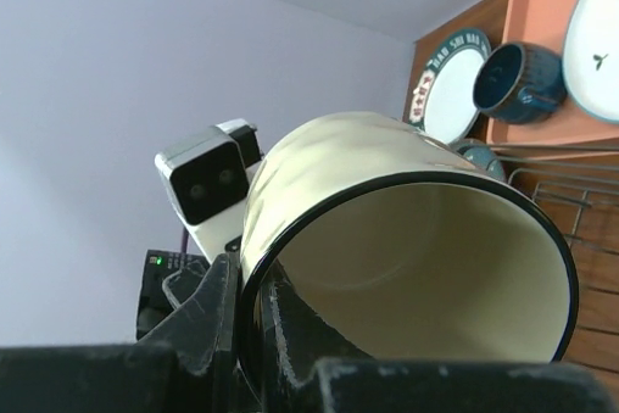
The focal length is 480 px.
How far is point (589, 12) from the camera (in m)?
0.47
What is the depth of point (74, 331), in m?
0.80
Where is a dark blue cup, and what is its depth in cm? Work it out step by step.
Pixel: (519, 82)
Edges: (475, 82), (563, 82)
Size in pixels = 563 − 475 = 88 px
Real size ≈ 9.0 cm
Distance = focal length × real size ÷ size in pixels = 480 × 9.0 ÷ 88 = 49.1 cm
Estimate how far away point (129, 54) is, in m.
0.81
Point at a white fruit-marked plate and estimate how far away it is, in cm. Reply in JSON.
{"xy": [604, 24], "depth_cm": 45.4}
